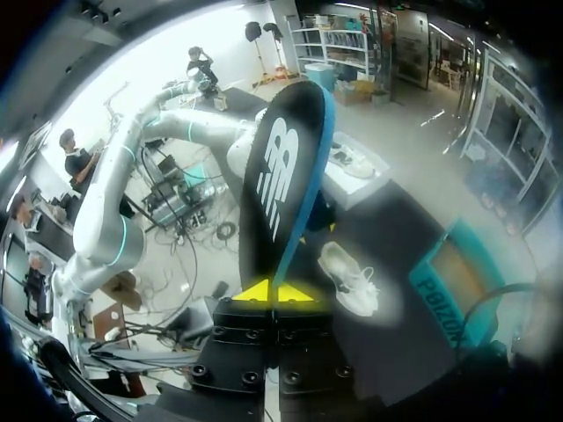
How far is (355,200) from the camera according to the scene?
2.370 feet

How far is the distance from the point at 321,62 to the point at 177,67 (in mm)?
3164

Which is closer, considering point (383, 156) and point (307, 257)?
point (307, 257)

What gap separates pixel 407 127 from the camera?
2.14m

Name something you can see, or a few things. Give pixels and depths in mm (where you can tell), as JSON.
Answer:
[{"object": "insole", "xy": [277, 180]}, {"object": "shoe", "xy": [349, 277], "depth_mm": 505}]

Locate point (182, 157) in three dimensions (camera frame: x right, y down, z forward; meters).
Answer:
(-1.624, -0.967, 2.855)

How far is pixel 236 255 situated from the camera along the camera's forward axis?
1595 millimetres

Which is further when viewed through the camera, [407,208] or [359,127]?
[359,127]

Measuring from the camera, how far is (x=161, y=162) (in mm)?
1952

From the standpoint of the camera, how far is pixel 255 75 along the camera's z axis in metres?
3.81

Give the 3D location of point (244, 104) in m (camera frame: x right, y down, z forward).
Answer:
(-0.313, -1.116, 1.650)

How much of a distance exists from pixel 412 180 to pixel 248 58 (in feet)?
14.45

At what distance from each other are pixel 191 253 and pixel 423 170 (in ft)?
9.16

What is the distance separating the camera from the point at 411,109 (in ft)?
7.90

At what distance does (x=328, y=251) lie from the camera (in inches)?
22.52

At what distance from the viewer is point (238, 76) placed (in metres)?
3.62

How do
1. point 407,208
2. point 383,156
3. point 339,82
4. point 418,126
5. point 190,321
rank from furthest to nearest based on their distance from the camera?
1. point 339,82
2. point 418,126
3. point 383,156
4. point 190,321
5. point 407,208

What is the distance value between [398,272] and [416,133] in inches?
105.89
